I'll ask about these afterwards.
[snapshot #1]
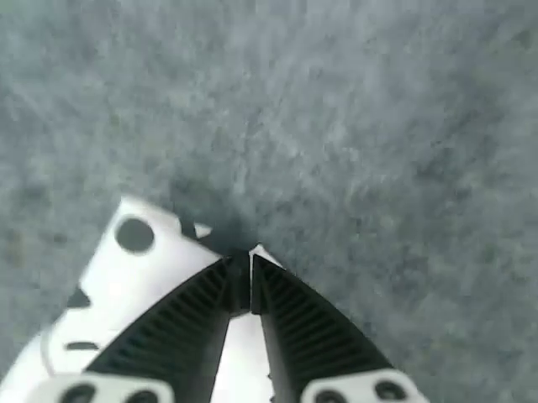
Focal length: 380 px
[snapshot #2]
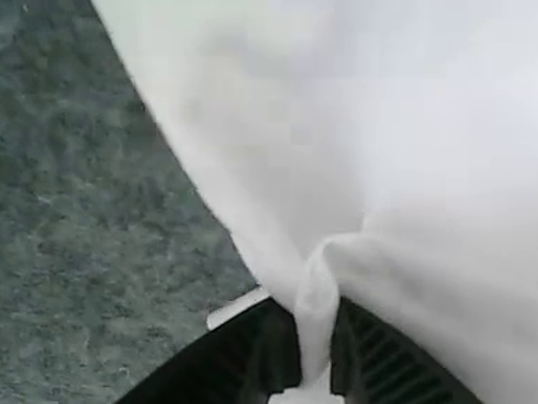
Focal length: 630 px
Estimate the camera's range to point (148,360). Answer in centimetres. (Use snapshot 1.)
about 8.3 centimetres
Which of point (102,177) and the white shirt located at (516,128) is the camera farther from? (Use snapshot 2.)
point (102,177)
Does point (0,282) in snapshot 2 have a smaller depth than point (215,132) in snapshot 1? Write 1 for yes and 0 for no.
0
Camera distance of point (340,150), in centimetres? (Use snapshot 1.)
about 13.5 centimetres
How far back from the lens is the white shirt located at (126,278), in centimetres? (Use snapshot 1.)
about 13.6 centimetres
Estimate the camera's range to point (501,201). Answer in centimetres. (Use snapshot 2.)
about 11.8 centimetres
